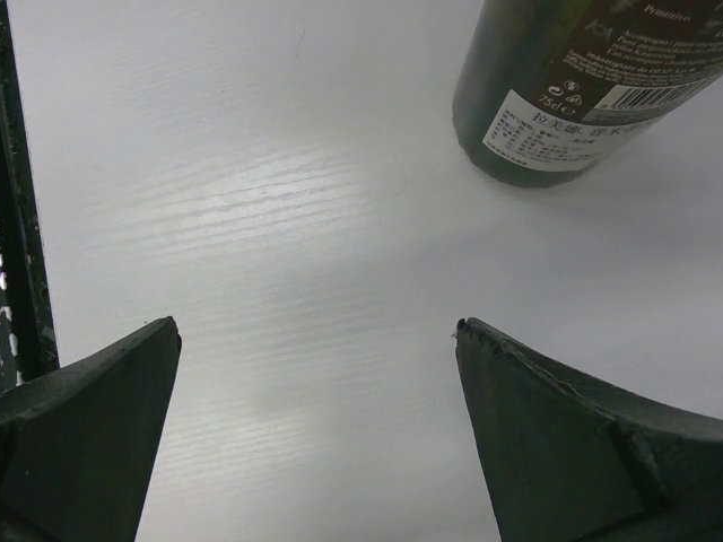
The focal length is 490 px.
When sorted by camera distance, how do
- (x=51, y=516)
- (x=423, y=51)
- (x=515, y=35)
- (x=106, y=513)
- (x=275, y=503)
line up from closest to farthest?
(x=51, y=516) < (x=106, y=513) < (x=515, y=35) < (x=275, y=503) < (x=423, y=51)

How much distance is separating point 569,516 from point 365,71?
0.22 m

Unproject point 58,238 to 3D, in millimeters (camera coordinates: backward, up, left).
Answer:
(-243, 17, 159)

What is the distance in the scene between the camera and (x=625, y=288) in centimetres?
23.4

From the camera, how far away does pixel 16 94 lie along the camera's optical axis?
254 millimetres

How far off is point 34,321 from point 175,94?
141 millimetres

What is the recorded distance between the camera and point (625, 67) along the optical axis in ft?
0.41

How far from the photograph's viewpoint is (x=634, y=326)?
23.2 centimetres

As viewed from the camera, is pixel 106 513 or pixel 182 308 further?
pixel 182 308

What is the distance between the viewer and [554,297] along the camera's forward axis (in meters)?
0.23

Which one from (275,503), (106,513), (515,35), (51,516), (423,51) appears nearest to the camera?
(51,516)

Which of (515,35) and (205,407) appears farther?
(205,407)

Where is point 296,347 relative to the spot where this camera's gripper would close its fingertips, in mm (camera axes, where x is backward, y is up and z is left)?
(-86, -20, 17)

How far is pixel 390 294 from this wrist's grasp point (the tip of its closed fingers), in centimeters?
9.2

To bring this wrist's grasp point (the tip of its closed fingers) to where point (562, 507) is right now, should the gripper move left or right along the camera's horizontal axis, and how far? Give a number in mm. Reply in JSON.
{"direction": "right", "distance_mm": 49}

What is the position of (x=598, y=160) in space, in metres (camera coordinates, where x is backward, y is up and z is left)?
(-0.200, 0.043, -0.092)

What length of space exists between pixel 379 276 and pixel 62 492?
0.567 ft

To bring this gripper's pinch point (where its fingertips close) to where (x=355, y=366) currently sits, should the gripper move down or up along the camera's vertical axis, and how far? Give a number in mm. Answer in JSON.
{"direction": "down", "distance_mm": 28}

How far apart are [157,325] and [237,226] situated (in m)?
0.12

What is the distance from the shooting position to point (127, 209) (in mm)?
244

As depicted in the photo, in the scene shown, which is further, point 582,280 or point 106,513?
point 582,280

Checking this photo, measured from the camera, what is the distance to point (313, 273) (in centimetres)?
23.8

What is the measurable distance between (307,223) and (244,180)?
4.0cm

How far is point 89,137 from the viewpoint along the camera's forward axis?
0.815ft

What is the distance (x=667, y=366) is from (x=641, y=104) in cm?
13.8

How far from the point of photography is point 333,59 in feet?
0.82

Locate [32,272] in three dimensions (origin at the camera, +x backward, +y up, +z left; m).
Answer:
(-0.245, -0.001, 0.176)
